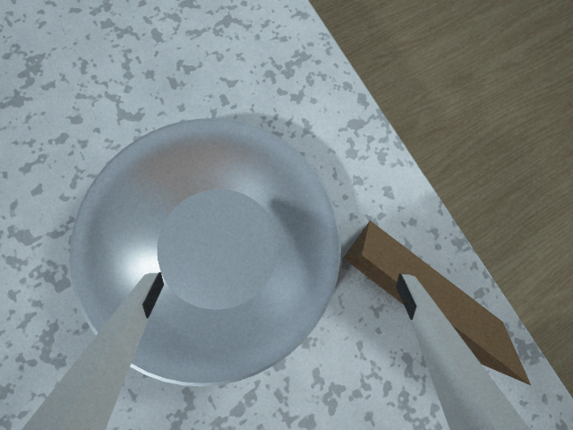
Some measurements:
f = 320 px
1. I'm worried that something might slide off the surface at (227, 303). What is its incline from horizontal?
1°
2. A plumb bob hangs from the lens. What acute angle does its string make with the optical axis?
11°
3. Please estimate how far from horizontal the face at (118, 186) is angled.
54°
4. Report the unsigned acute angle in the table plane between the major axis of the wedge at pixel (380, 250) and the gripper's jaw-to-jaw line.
37°
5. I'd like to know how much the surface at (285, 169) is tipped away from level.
50°
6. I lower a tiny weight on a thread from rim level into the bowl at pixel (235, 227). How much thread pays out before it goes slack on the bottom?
3.5 centimeters
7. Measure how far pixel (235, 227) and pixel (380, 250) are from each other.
9.3 centimeters
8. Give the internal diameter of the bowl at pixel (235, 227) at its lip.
14.3 centimeters
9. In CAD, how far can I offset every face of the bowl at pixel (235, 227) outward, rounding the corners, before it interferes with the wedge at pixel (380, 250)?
1.1 centimeters
